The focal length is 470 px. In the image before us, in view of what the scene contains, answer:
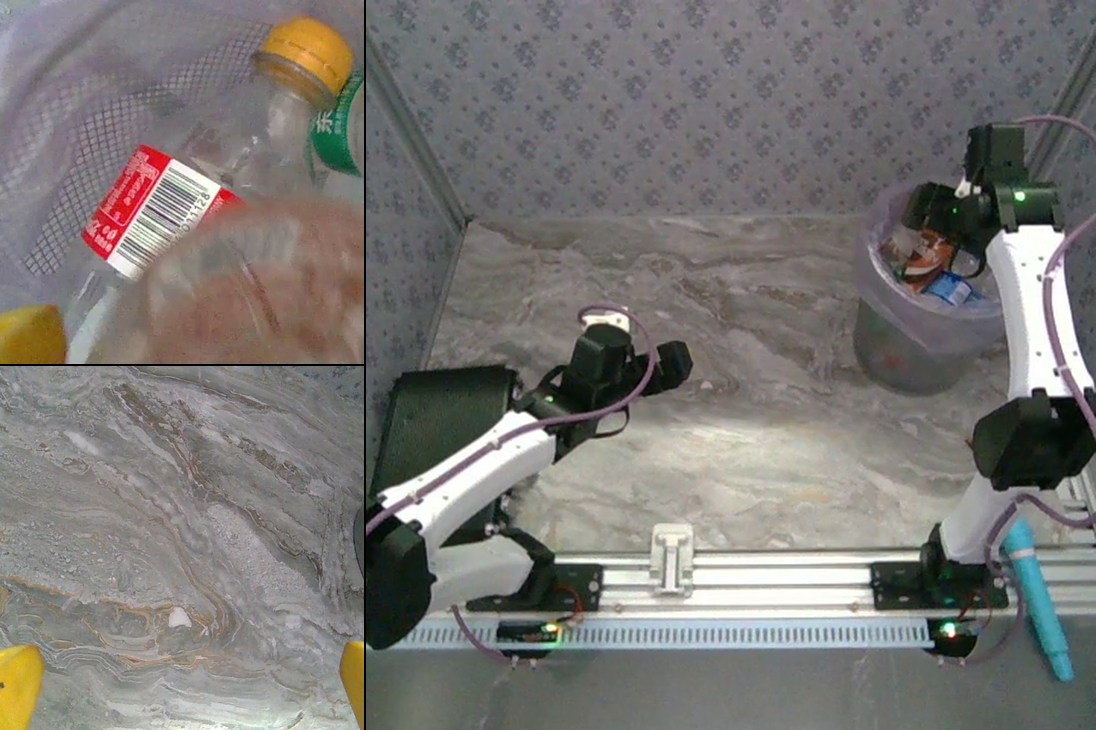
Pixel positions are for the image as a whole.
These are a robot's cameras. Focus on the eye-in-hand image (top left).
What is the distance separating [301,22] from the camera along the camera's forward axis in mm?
143

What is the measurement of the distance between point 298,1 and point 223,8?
23 millimetres

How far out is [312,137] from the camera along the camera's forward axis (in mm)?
156

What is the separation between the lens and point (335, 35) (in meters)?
0.14

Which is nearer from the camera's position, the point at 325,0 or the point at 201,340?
the point at 201,340

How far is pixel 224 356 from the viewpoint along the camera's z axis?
6.6 centimetres

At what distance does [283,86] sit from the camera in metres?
0.15

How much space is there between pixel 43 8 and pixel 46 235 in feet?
0.21

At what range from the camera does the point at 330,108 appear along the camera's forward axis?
0.15 meters

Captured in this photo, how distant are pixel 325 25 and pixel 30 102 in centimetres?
8.9

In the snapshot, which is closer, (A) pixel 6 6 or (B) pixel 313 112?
(B) pixel 313 112

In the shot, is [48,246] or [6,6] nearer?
[48,246]

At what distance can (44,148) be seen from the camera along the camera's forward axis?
5.25 inches

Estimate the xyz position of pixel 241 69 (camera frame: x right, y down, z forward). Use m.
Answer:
(0.021, -0.040, 0.164)

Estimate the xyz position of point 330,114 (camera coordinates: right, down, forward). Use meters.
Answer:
(0.049, -0.022, 0.150)

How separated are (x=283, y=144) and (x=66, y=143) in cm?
6.9

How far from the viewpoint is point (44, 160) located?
5.32 inches
